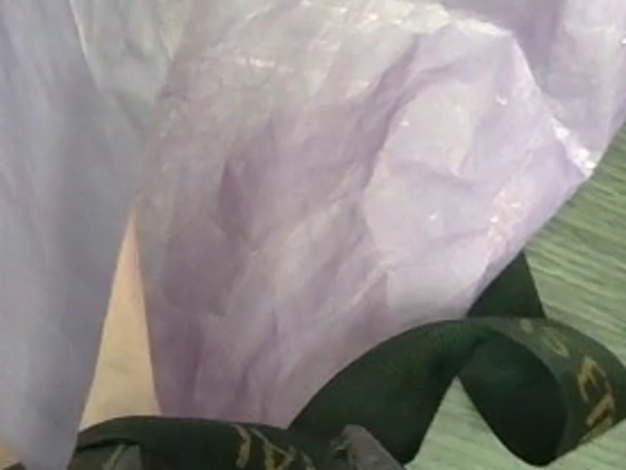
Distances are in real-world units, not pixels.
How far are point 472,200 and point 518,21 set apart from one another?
0.035 m

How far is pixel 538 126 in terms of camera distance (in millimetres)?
201

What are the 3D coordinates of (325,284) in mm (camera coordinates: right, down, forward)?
(2, 10, 193)

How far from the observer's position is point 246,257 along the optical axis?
0.195 meters

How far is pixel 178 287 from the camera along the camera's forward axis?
19.5 centimetres

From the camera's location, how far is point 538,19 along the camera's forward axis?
0.196 meters

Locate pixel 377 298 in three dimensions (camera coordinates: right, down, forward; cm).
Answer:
(1.2, 1.3, 19.4)

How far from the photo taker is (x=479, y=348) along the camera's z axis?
0.192m

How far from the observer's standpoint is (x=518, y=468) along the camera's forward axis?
0.229 m

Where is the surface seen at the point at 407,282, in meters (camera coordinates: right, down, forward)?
(0.018, 0.010, 0.195)

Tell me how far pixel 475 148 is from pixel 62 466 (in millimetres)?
111

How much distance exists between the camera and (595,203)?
0.776ft

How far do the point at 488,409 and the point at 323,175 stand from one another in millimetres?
66

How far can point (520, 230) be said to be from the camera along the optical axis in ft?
0.663

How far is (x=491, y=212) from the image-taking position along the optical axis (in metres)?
0.200

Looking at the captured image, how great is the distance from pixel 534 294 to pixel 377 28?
0.241ft
